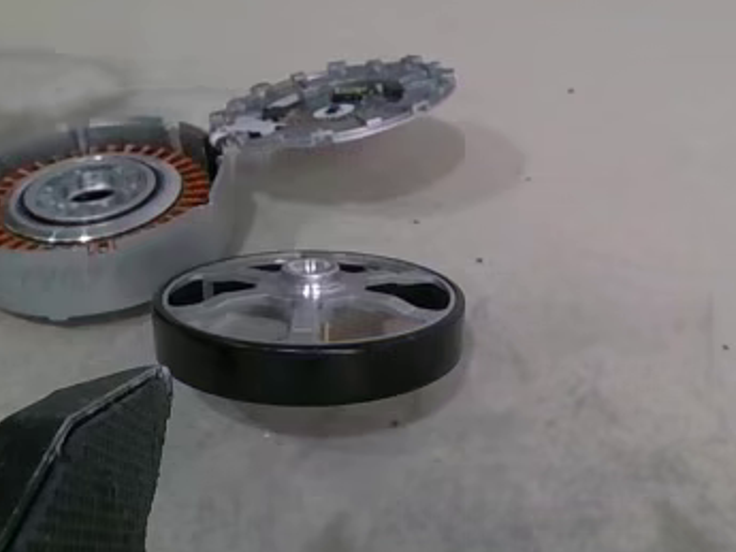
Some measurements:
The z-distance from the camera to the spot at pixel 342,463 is 21.2 cm.
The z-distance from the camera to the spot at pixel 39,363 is 24.9 cm.
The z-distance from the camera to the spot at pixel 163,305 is 21.6 cm.
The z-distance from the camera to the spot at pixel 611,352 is 24.0 cm.
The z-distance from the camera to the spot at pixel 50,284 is 25.5 cm.
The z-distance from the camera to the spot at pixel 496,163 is 33.8 cm.
